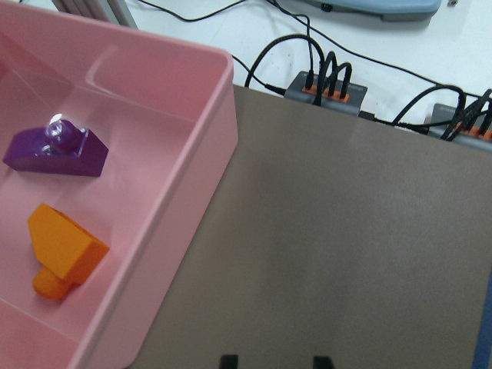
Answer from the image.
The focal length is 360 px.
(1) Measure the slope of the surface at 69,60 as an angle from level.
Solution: Approx. 88 degrees.
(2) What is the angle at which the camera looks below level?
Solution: Approx. 65 degrees.
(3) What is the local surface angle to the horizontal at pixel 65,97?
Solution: Approx. 0 degrees.
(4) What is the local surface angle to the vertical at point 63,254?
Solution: Approx. 88 degrees.
